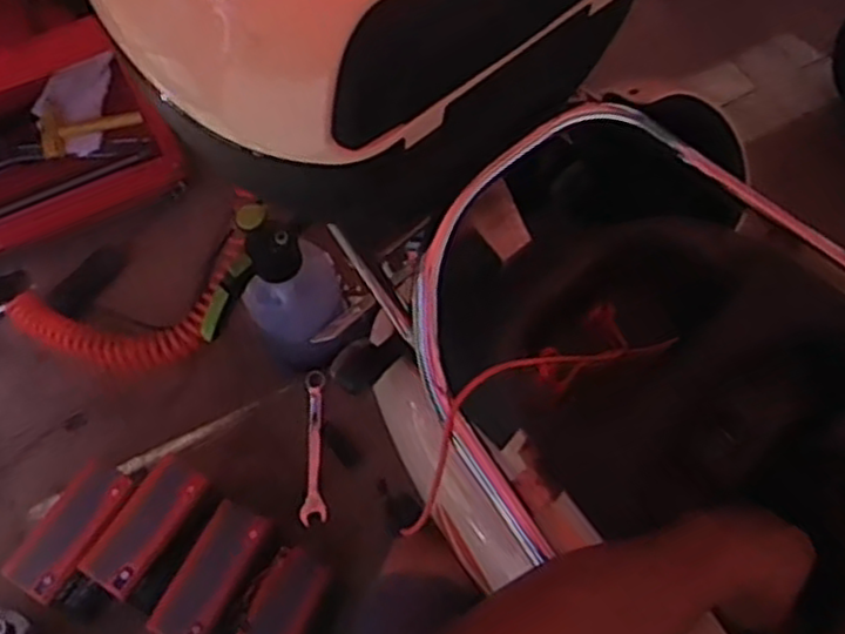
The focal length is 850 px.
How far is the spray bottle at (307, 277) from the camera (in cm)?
121.1
